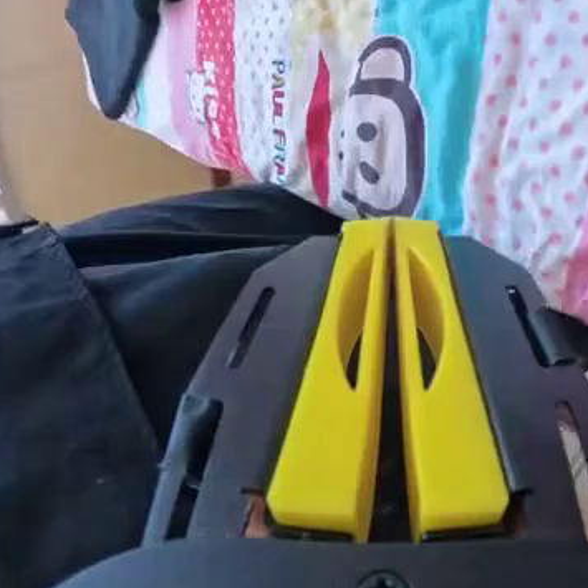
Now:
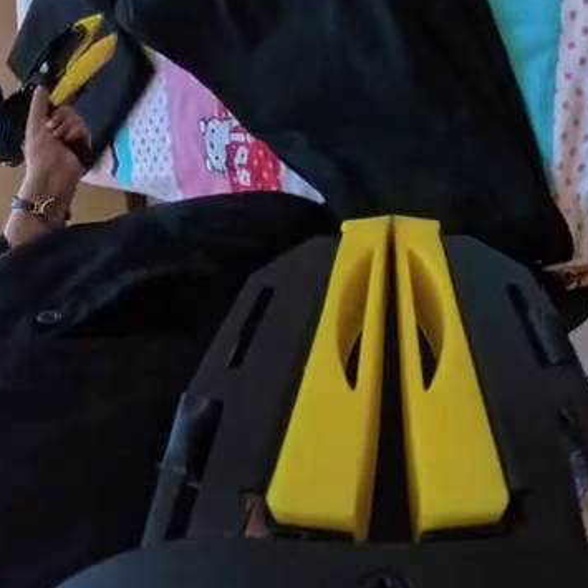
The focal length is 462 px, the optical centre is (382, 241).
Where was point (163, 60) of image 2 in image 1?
[162, 8]
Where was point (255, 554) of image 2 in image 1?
on the gripper
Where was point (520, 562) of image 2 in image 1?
on the gripper
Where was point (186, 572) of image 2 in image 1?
on the gripper
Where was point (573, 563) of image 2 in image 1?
on the gripper
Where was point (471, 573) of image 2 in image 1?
on the gripper
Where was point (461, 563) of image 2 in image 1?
on the gripper
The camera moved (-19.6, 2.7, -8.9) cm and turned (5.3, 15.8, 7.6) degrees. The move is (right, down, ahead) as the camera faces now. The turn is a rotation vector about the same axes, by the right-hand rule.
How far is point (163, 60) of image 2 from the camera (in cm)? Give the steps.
Match in image 1: (162, 8)
Lens distortion: too large to triangulate
Depth ≈ 58.4 cm
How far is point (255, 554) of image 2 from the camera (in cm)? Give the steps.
Match in image 1: it moves with the camera, so can't triangulate
Depth ≈ 4.9 cm
